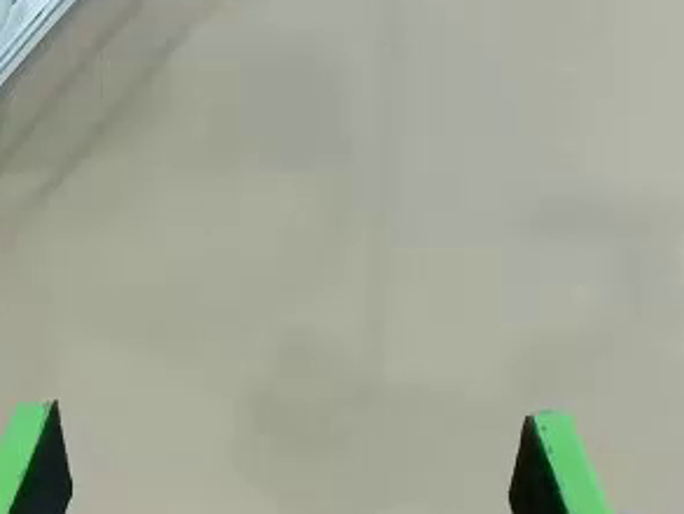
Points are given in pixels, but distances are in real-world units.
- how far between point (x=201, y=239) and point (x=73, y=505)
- ~9.5cm
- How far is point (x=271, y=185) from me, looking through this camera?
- ~27.1cm
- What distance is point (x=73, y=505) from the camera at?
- ~25.0cm
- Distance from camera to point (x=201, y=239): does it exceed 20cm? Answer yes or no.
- Yes
